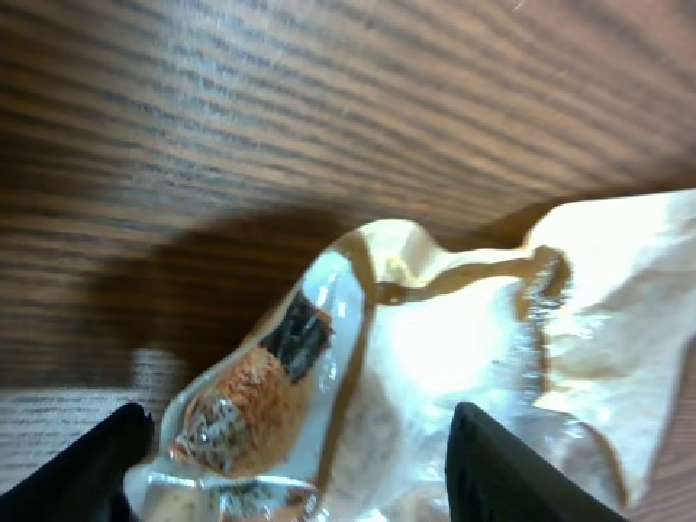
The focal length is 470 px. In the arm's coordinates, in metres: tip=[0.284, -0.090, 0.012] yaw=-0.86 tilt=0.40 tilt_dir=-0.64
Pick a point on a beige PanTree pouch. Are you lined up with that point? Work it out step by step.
Beige PanTree pouch: at (540, 331)
Spot straight below the gripper: (286, 429)
Error right in the picture ≈ 0.081 m
Error up in the picture ≈ 0.001 m
Picture right, in the arm's axes = (cos(yaw), sin(yaw)) = (cos(-0.86), sin(-0.86)) = (0.652, -0.758)
Picture up, in the arm's axes = (-sin(yaw), cos(yaw)) = (0.758, 0.652)
Move = error right × picture right + error up × picture up = 0.081 × (0.652, -0.758) + 0.001 × (0.758, 0.652) = (0.054, -0.061) m
New position = tip + move = (0.284, -0.090) + (0.054, -0.061) = (0.338, -0.151) m
Length of the move = √(0.054² + (-0.061)²) = 0.081 m
Lined up (within 0.02 m)? 0.081 ≥ 0.02, so no
